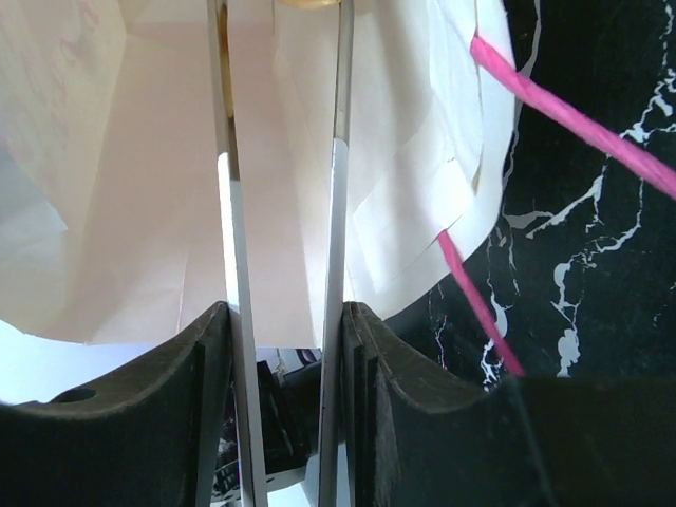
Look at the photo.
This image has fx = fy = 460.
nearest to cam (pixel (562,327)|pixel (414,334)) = pixel (562,327)
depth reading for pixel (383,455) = 7.0 cm
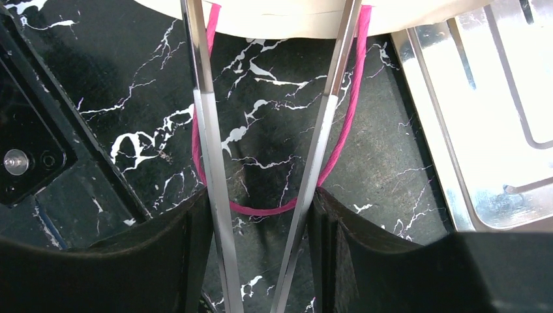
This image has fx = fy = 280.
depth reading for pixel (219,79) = 19.9 cm
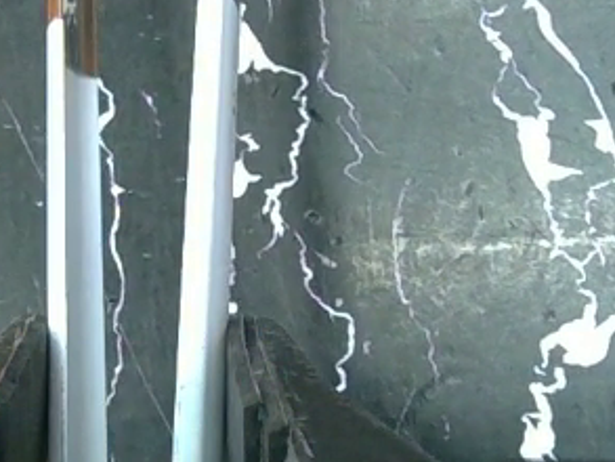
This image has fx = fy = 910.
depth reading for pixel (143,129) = 21.3 cm
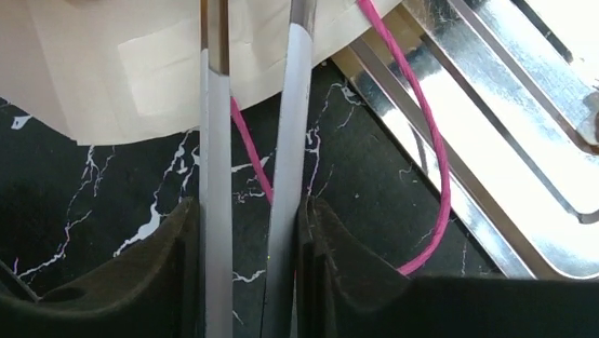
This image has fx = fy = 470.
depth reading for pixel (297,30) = 13.5 cm
